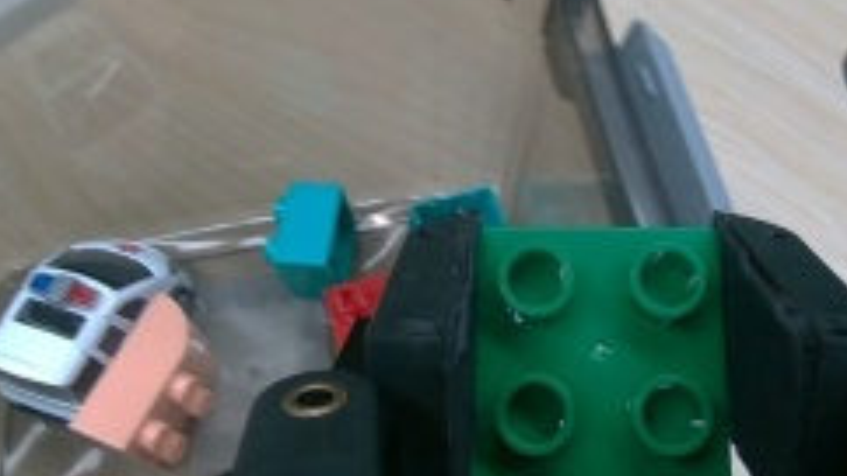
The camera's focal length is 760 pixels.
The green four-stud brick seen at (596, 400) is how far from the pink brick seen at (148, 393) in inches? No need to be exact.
Approximately 8 inches.
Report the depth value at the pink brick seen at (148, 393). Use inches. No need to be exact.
Approximately 9 inches.
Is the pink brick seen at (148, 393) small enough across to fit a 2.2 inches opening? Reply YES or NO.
YES.
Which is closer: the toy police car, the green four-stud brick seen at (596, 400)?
The green four-stud brick.
